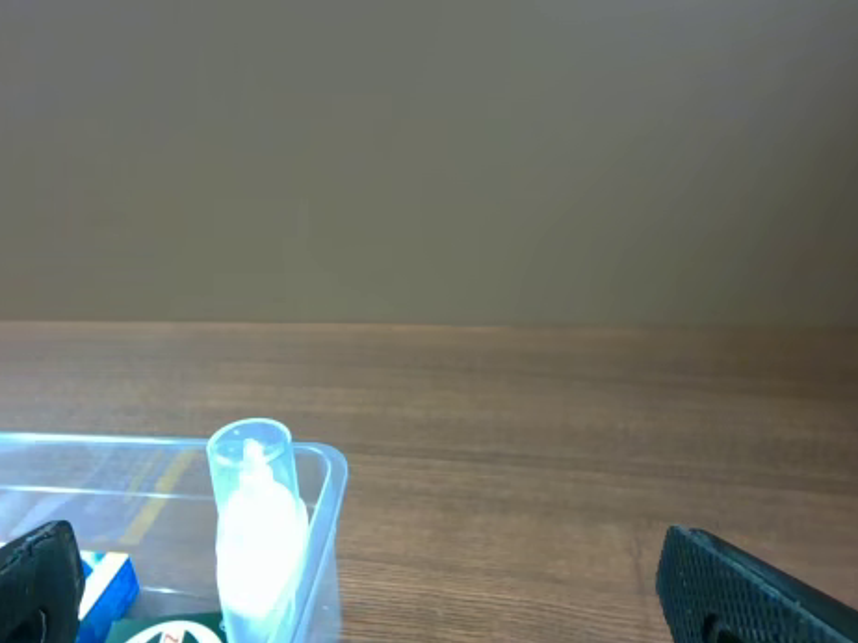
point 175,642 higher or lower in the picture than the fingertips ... lower
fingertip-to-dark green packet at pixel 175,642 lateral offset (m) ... 0.094 to the left
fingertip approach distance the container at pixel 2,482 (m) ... 0.182
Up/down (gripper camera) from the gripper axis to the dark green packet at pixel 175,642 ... down
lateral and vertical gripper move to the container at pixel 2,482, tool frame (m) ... 0.205 to the left / 0.133 down
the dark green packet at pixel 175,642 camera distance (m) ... 0.265
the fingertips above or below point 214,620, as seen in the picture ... above
